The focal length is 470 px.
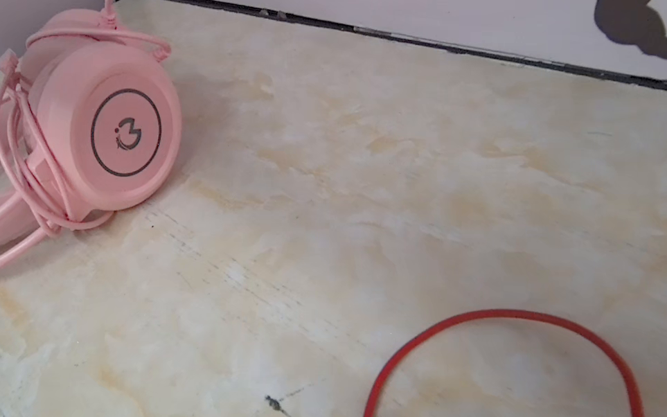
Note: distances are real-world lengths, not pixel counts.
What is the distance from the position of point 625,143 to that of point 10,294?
0.370 m

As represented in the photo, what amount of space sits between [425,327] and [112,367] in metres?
0.154

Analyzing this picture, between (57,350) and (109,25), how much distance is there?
0.206m

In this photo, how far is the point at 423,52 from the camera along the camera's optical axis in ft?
1.355

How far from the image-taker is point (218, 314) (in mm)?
241

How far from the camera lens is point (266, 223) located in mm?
287

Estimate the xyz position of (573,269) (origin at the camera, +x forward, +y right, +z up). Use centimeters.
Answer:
(25.7, 10.5, -2.7)

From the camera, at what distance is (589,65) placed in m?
0.405

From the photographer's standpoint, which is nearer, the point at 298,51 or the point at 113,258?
the point at 113,258

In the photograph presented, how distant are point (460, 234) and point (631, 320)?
0.074 m

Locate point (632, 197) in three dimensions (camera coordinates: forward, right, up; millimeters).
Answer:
(289, 142, 4)

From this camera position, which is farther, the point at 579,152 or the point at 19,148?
the point at 579,152

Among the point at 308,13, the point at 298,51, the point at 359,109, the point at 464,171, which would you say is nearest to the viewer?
the point at 464,171

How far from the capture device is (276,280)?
256mm

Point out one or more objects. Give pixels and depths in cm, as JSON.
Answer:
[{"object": "pink headphones", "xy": [106, 136], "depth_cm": 25.8}]

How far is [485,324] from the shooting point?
0.776 ft

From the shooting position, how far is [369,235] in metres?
0.277

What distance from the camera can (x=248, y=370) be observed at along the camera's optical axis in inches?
8.59
